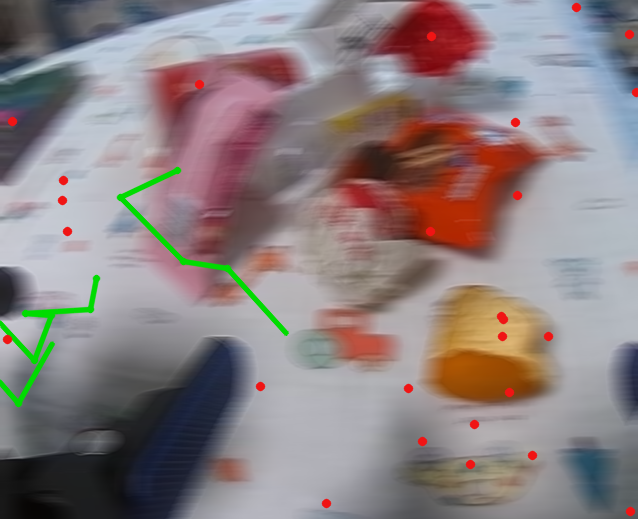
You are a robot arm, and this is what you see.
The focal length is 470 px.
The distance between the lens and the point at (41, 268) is 321 mm.
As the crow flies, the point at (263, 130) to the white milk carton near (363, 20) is 87 mm.
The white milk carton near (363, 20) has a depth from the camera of 246 mm.
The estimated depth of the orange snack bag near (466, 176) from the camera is 235 mm.
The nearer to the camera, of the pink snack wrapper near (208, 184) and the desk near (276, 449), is the desk.
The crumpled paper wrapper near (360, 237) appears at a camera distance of 203 mm.
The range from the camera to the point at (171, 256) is 268 mm.
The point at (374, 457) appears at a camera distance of 182 mm.
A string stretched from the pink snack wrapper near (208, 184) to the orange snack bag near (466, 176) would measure 137 mm.
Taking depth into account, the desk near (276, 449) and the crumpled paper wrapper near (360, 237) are 101 mm apart.
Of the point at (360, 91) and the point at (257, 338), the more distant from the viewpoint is the point at (360, 91).
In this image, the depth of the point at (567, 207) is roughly 236 mm.
